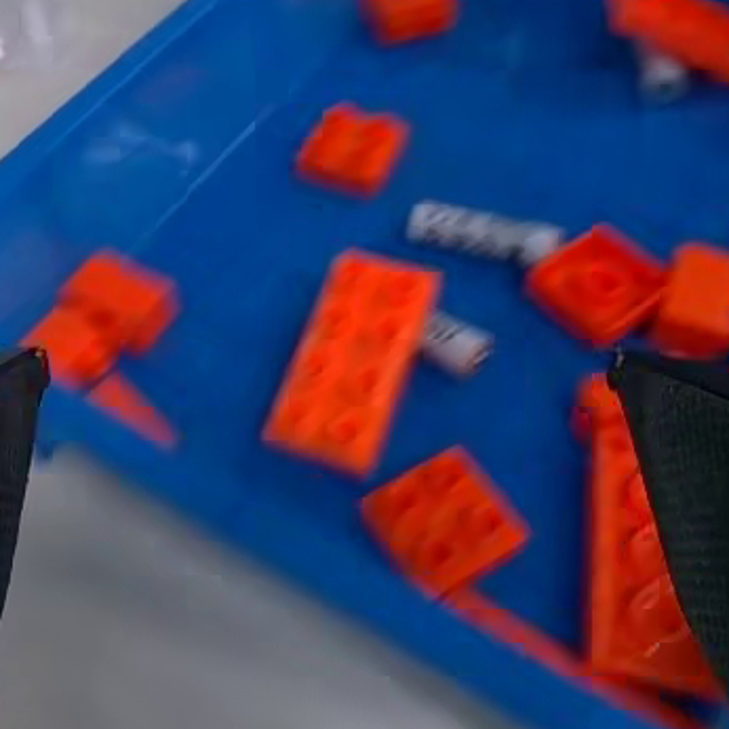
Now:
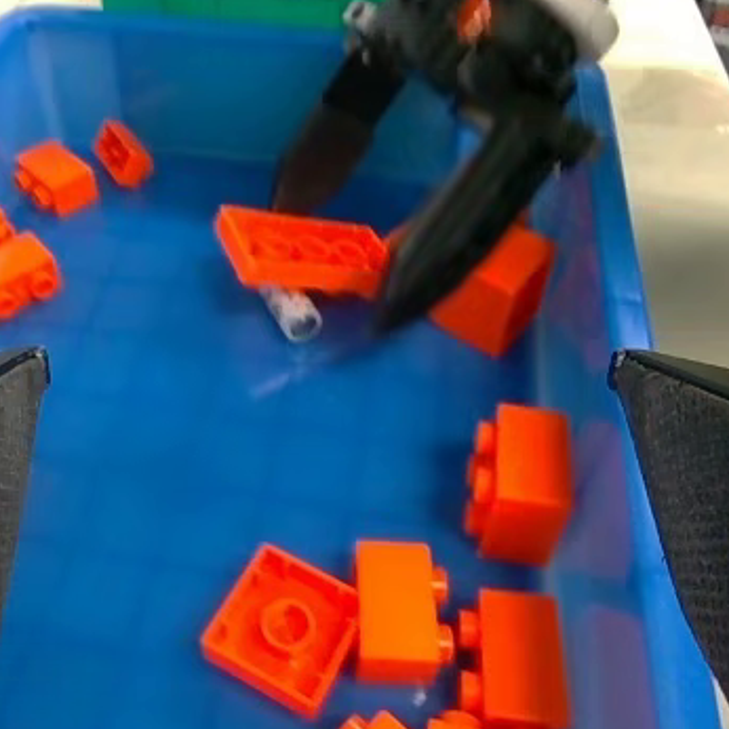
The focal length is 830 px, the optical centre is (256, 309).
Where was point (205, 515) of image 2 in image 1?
[547, 206]
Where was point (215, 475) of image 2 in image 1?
[562, 181]
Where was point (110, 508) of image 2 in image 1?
[470, 186]
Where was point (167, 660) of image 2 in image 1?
[498, 291]
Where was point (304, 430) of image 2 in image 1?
[648, 165]
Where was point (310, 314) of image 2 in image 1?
[679, 72]
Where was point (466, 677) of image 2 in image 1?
out of view
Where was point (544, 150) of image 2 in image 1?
out of view
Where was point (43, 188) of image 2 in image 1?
out of view
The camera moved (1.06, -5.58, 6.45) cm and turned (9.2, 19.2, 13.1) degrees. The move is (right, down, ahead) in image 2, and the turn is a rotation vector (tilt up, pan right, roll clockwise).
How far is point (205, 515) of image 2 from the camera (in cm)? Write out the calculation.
Same point in image 1: (547, 206)
Lens distortion: small
Without the rotation = (547, 206) rotated by (-9.2, -19.2, -13.1) degrees = (244, 313)
Disparity in y = 313 - 515 = -202 px
Pixels from centre = 313 - 309 = 4 px
Depth = (focal length * move down - pixels from centre * move ahead) / disparity = (830 * (-5.58) - 4 * 6.45) / (-202) = (-4631.4 - 25.8) / (-202) = -4657.2 / (-202) = 23.1 cm
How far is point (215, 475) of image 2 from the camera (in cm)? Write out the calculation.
Same point in image 1: (562, 181)
Lens distortion: small
Without the rotation = (562, 181) rotated by (-9.2, -19.2, -13.1) degrees = (251, 288)
Disparity in y = 288 - 475 = -187 px
Pixels from centre = 288 - 309 = -21 px
Depth = (focal length * move down - pixels from centre * move ahead) / disparity = (830 * (-5.58) - (-21) * 6.45) / (-187) = (-4631.4 - (-135.45)) / (-187) = -4495.95 / (-187) = 24.0 cm
